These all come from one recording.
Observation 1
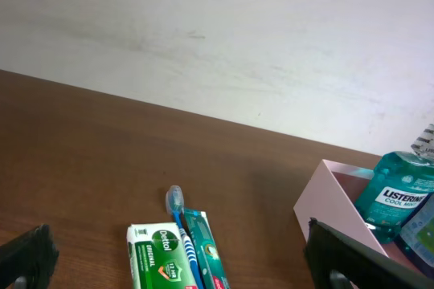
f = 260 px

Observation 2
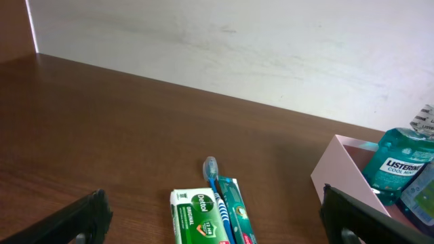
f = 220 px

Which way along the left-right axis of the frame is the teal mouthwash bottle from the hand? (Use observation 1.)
right
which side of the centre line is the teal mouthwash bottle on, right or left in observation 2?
right
